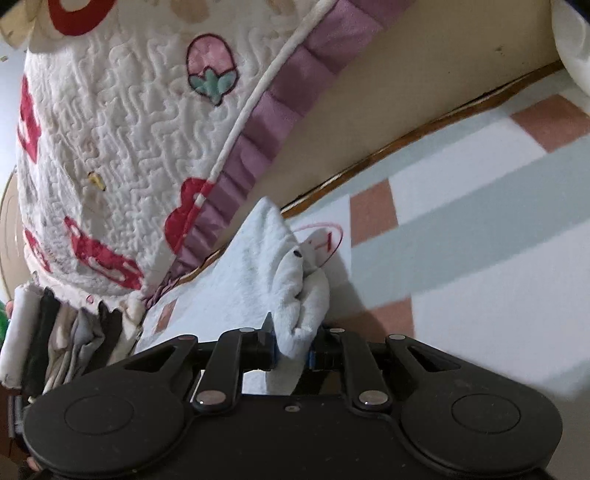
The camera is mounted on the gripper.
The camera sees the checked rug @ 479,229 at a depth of 14.2 centimeters.
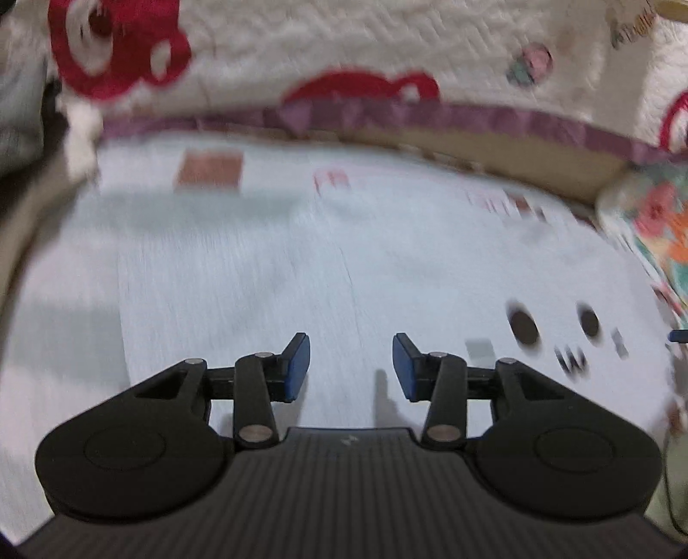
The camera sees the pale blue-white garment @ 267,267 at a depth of 24.2 centimeters.
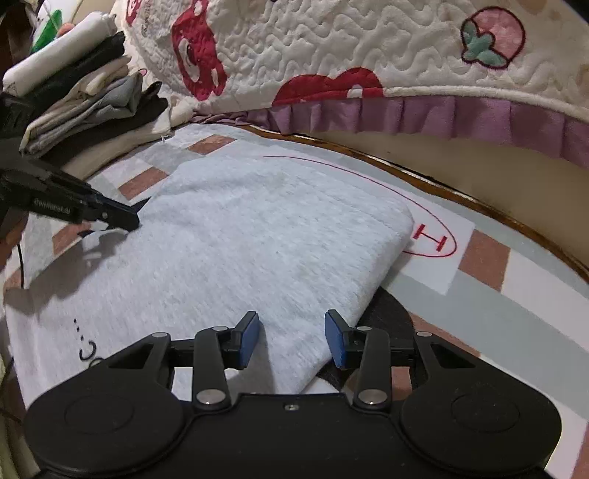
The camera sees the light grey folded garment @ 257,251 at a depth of 19.8 centimeters.
